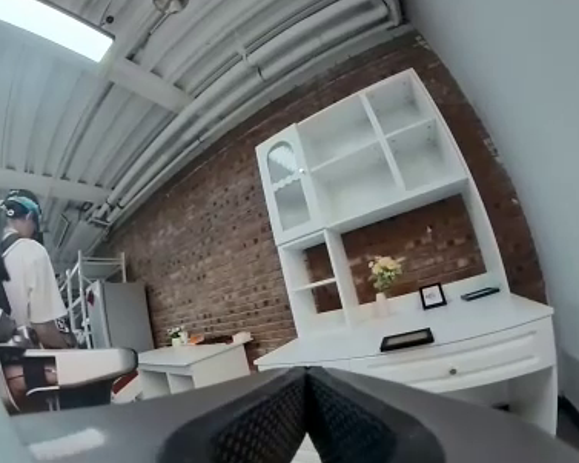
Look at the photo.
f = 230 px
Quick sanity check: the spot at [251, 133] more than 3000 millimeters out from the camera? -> No
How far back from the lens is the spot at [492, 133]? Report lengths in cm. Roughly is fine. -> 94 centimeters
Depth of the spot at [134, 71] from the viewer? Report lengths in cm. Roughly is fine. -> 144 centimeters
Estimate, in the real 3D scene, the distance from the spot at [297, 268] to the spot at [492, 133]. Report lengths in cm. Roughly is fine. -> 131 centimeters
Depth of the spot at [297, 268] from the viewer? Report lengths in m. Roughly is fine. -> 1.28 meters
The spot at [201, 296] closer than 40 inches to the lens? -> No
